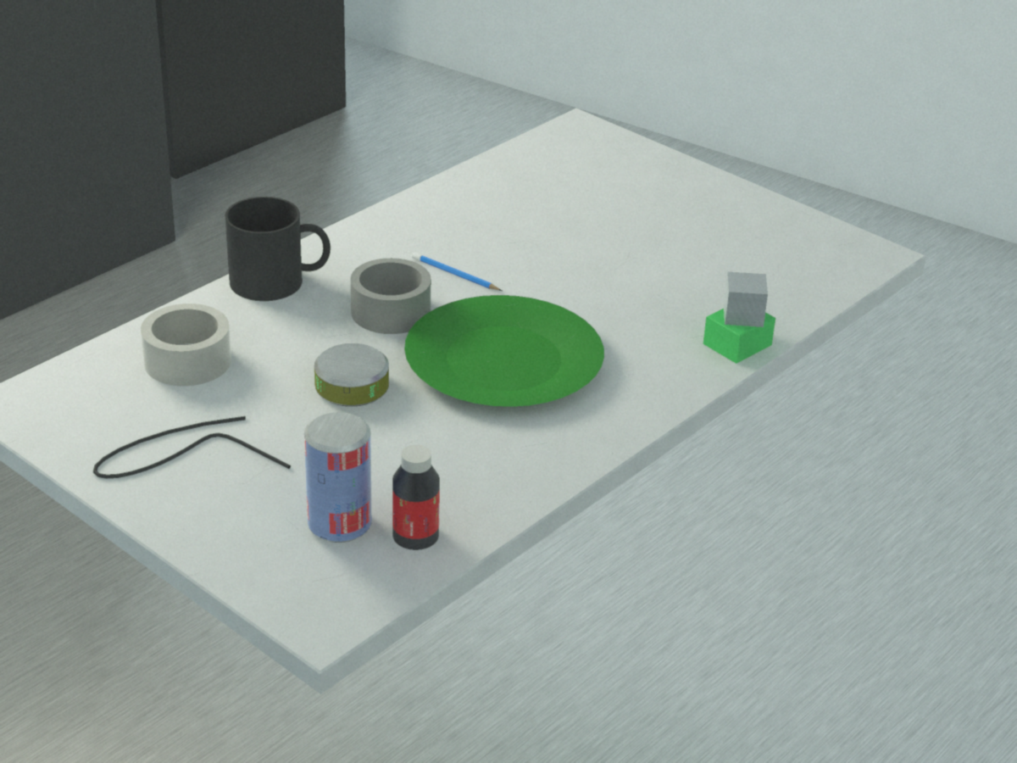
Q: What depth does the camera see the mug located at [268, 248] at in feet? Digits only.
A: 7.0
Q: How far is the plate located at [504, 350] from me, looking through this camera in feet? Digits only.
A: 6.9
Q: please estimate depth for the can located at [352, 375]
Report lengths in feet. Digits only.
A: 6.5
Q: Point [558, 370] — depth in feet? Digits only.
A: 6.8
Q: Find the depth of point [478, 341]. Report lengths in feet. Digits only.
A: 6.9
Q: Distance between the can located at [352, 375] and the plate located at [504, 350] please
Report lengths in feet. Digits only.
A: 0.7
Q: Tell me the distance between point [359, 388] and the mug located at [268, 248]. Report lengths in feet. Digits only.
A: 0.8
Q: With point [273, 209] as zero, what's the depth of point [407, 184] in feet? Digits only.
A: 7.1
